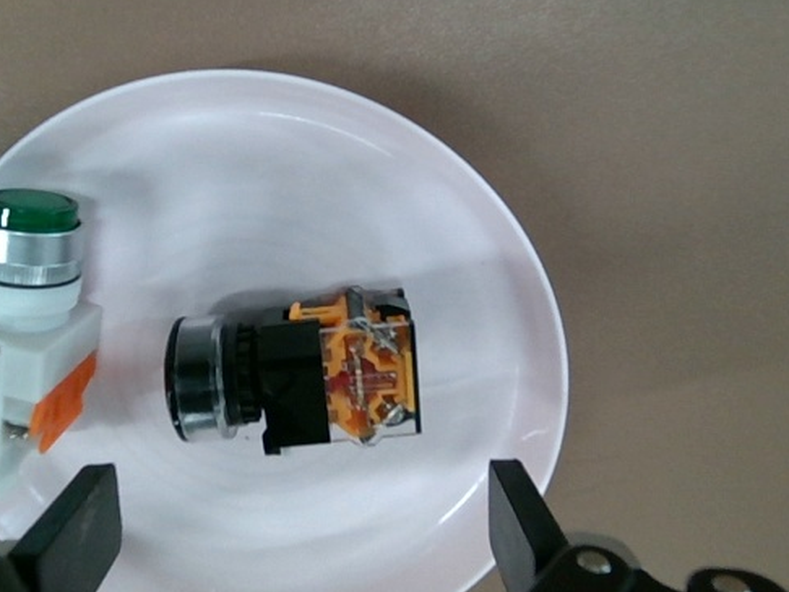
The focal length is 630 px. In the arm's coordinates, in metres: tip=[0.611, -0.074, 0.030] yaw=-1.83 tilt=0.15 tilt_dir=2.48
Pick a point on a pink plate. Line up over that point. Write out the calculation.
Pink plate: pixel (471, 242)
Spot straight below the gripper: (306, 456)
Gap right in the picture ≈ 0.046 m
Gap up in the picture ≈ 0.054 m
Picture right, in the arm's axes = (cos(yaw), sin(yaw)) = (cos(-1.83), sin(-1.83)) = (-0.256, -0.967)
Picture up, in the arm's axes = (-sin(yaw), cos(yaw)) = (0.967, -0.256)
Move = gap right * picture right + gap up * picture up = 0.046 * (-0.256, -0.967) + 0.054 * (0.967, -0.256) = (0.040, -0.058) m
Target = tip + move = (0.611, -0.074) + (0.040, -0.058) = (0.651, -0.132) m
Distance to move = sqrt(0.040^2 + (-0.058)^2) = 0.070 m
Lined up already (within 0.02 m)? 0.070 >= 0.02, so no
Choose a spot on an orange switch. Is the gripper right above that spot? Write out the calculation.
Orange switch: pixel (296, 385)
Spot straight below the gripper: (306, 456)
Gap right in the picture ≈ -0.002 m
Gap up in the picture ≈ 0.020 m
Picture right, in the arm's axes = (cos(yaw), sin(yaw)) = (cos(-1.83), sin(-1.83)) = (-0.256, -0.967)
Picture up, in the arm's axes = (-sin(yaw), cos(yaw)) = (0.967, -0.256)
Move = gap right * picture right + gap up * picture up = -0.002 * (-0.256, -0.967) + 0.020 * (0.967, -0.256) = (0.020, -0.003) m
Target = tip + move = (0.611, -0.074) + (0.020, -0.003) = (0.631, -0.077) m
Distance to move = sqrt(0.020^2 + (-0.003)^2) = 0.02022 m
Lined up (within 0.02 m)? 0.02022 >= 0.02, so no
